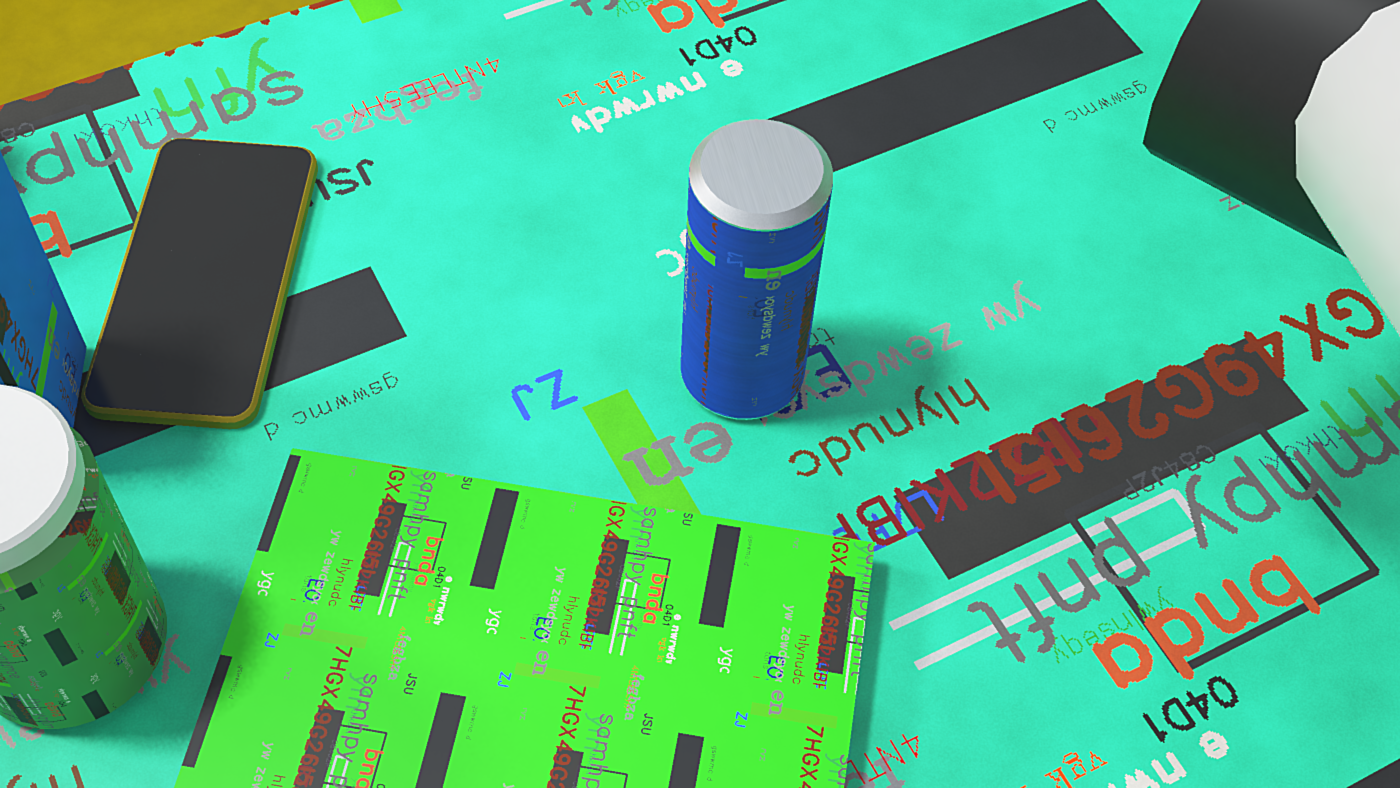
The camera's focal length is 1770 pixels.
How far off is the phone at (x=202, y=285) from the spot at (x=111, y=48) (inches)?
Roughly 52.6in.

Between the spot at (x=122, y=58) and the can at (x=752, y=265), how far is it (inches)?
The distance is about 59.5in.

So how far away from us is the phone at (x=202, y=285) in this picture (inches)?
30.1in from the camera.

What distance is the can at (x=752, y=265) from the camera at (inches)?
Its depth is about 25.7in.

How distant is the spot at (x=232, y=703) from the spot at (x=645, y=707) (inches)?
Approximately 5.9in.

Checking: how far is the spot at (x=122, y=58) from my camera right now (inches)?
77.6in or so.

